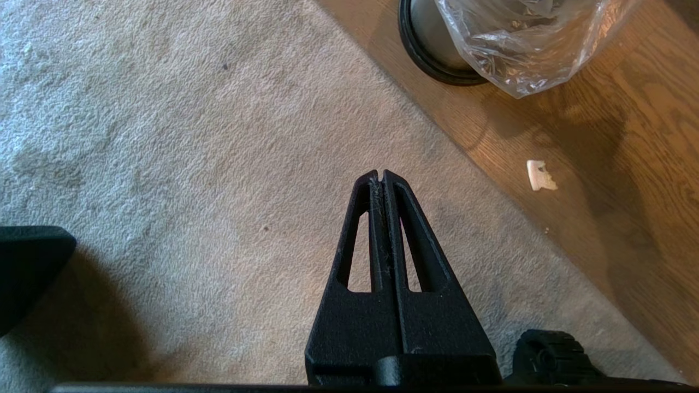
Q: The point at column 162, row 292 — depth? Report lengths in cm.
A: The camera is 62.9 centimeters from the point at column 162, row 292.
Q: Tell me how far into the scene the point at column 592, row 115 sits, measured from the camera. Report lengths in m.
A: The point at column 592, row 115 sits about 0.619 meters away.
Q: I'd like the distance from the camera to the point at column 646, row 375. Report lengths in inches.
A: That's 24.1 inches.
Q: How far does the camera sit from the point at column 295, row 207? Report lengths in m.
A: About 0.620 meters from the camera.
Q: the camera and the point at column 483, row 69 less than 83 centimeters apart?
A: yes
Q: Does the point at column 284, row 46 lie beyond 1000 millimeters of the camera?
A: no
